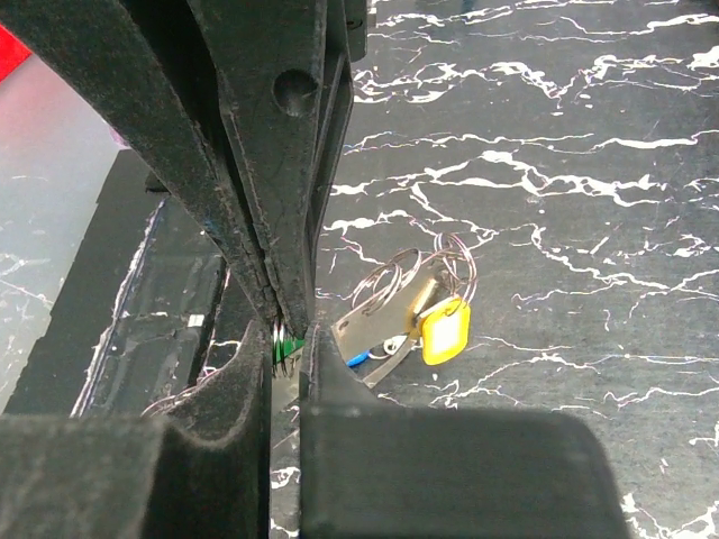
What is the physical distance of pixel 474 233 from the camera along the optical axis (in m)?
0.327

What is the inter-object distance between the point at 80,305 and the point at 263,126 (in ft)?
0.982

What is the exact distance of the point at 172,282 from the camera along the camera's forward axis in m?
0.333

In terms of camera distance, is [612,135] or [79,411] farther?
[612,135]

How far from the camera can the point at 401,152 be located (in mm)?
377

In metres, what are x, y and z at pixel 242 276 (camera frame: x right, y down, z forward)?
(-0.030, 0.002, 0.124)

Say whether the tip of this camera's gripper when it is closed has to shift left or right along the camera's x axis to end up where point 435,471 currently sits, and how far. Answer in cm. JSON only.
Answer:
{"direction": "right", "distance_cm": 2.5}

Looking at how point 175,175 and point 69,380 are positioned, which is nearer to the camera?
point 175,175

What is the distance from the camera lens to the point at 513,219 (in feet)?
1.080

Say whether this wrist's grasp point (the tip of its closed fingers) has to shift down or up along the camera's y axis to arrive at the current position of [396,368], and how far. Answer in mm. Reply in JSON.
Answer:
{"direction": "down", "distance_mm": 37}

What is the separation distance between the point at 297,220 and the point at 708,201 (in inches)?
12.28

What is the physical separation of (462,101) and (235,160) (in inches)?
13.42

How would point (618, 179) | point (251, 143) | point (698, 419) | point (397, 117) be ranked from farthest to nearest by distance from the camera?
point (397, 117)
point (618, 179)
point (698, 419)
point (251, 143)

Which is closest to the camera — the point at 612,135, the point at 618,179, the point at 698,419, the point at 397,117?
the point at 698,419

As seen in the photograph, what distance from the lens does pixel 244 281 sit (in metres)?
0.125

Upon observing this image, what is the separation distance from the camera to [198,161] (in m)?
0.098

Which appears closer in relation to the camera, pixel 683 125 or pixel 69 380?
pixel 69 380

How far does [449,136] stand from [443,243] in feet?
0.337

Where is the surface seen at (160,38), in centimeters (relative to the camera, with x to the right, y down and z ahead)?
(-3.3, -3.8, 7.8)

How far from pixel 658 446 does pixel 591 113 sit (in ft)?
0.795

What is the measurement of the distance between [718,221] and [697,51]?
0.571ft

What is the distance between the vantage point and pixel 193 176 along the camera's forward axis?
0.333 feet

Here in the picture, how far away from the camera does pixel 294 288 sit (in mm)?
127

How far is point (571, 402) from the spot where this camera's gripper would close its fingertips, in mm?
177

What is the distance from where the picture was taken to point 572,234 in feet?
1.040

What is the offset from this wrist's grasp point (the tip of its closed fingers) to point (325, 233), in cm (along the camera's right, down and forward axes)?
(-0.4, -4.5, 19.3)

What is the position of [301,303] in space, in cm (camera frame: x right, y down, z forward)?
(-1.6, 0.9, 13.2)
